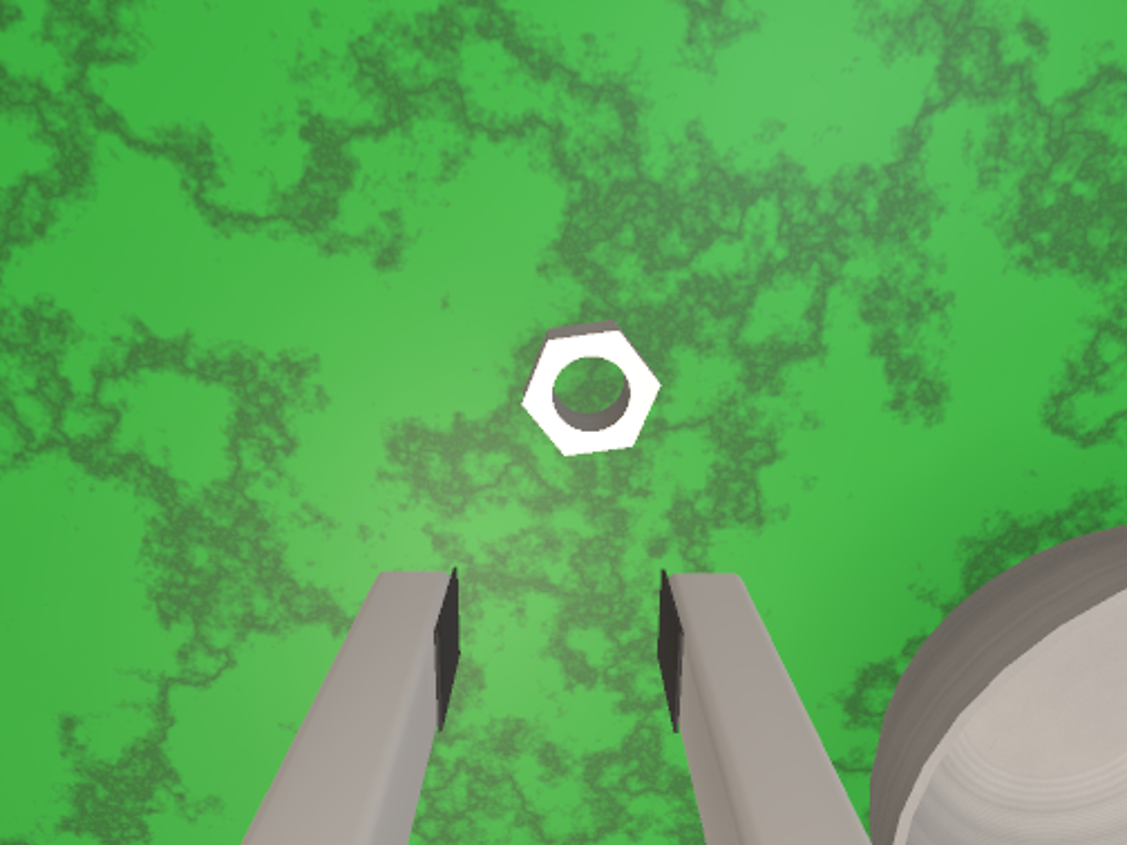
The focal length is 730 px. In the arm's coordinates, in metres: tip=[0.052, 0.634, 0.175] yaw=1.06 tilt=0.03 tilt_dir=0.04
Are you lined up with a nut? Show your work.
Nut: pixel (600, 423)
Going straight down, the gripper lands at: (555, 429)
Offset right in the picture ≈ 0.013 m
Offset up in the picture ≈ 0.000 m
Picture right, in the arm's axes = (cos(yaw), sin(yaw)) = (cos(1.06), sin(1.06)) = (0.489, 0.872)
Picture up, in the arm's axes = (-sin(yaw), cos(yaw)) = (-0.872, 0.489)
Move = offset right × picture right + offset up × picture up = 0.013 × (0.489, 0.872) + 0.000 × (-0.872, 0.489) = (0.006, 0.011) m
Target = tip + move = (0.052, 0.634) + (0.006, 0.011) = (0.058, 0.645) m
Distance to move = √(0.006² + 0.011²) = 0.013 m
Lined up (within 0.02 m)? 0.013 < 0.02, so yes
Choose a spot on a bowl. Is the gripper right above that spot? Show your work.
Bowl: pixel (1094, 745)
Going straight down, the gripper lands at: (555, 429)
Offset right in the picture ≈ 0.179 m
Offset up in the picture ≈ -0.114 m
Picture right, in the arm's axes = (cos(yaw), sin(yaw)) = (cos(1.06), sin(1.06)) = (0.489, 0.872)
Picture up, in the arm's axes = (-sin(yaw), cos(yaw)) = (-0.872, 0.489)
Move = offset right × picture right + offset up × picture up = 0.179 × (0.489, 0.872) + (-0.114) × (-0.872, 0.489) = (0.187, 0.100) m
Target = tip + move = (0.052, 0.634) + (0.187, 0.100) = (0.239, 0.734) m
Distance to move = √(0.187² + 0.100²) = 0.212 m
Lined up (within 0.02 m)? 0.212 ≥ 0.02, so no
